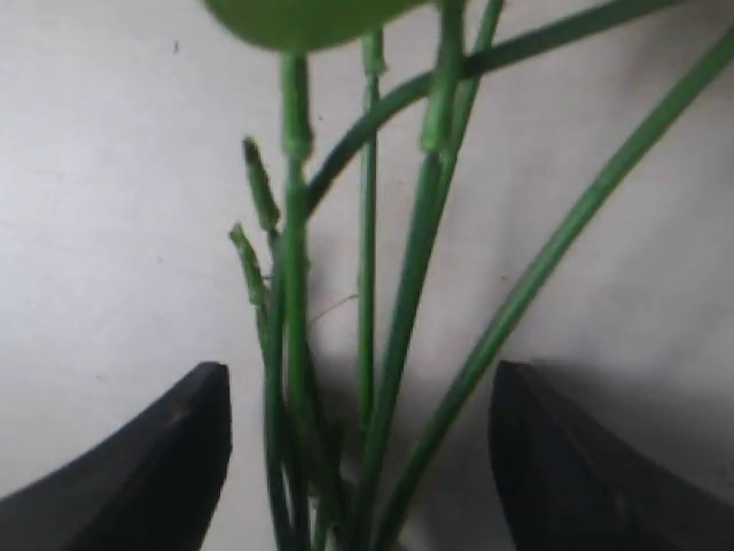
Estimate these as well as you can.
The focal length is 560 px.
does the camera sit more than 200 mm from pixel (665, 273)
No.
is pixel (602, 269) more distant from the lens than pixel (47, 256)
No.
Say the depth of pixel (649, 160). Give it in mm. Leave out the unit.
118
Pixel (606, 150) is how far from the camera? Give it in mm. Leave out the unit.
119
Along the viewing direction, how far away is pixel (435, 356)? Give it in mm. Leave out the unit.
126
